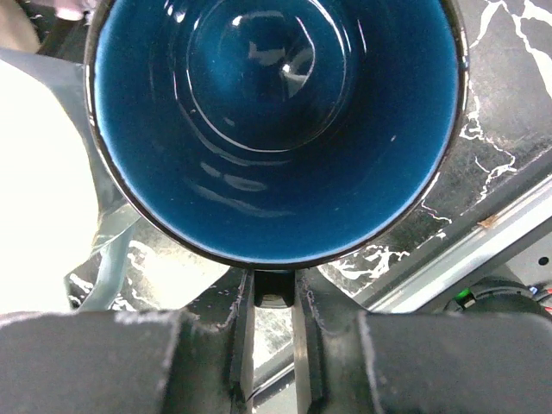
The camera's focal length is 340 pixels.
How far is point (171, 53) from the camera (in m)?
0.116
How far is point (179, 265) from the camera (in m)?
0.244
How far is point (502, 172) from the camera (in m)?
0.202
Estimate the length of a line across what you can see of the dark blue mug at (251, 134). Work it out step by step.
Real size ≈ 9.0 cm
Edge pixels: (94, 134), (454, 134)
Size in the image = 454 − 94 = 360 px
